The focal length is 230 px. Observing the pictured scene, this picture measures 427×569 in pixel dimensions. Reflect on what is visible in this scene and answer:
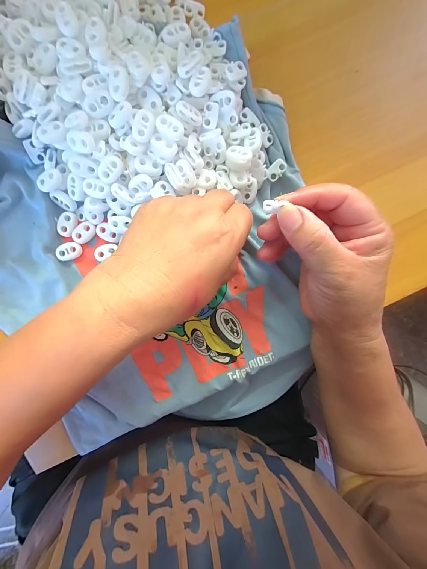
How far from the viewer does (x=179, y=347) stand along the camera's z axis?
0.749 feet

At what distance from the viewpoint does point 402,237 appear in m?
0.244

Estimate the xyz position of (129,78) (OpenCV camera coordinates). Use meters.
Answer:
(-0.062, -0.152, 0.173)

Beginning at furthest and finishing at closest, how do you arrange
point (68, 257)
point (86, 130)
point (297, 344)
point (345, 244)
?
1. point (297, 344)
2. point (68, 257)
3. point (86, 130)
4. point (345, 244)

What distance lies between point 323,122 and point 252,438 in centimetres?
34.4

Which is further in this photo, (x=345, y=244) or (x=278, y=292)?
(x=278, y=292)

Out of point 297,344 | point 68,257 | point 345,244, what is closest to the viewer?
point 345,244

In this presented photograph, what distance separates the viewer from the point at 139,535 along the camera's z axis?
175 millimetres

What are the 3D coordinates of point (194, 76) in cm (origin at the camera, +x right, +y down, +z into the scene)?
(-1.4, -15.8, 17.9)

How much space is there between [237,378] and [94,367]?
0.461 feet

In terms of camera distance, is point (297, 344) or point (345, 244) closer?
point (345, 244)

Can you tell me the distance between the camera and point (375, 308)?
163 mm

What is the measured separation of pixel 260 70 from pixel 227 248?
189 mm

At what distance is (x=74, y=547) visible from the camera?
0.528 ft

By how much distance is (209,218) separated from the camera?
0.149 meters

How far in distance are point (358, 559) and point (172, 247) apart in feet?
0.889

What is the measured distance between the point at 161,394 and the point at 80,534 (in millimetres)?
105

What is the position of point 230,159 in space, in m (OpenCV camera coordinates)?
(0.015, -0.105, 0.196)

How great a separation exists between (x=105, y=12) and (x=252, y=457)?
1.315 ft

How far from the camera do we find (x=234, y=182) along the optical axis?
0.203 meters

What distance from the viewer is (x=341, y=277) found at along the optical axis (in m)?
0.148

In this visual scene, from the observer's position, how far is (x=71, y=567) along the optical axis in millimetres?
151

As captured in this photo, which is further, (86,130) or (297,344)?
(297,344)
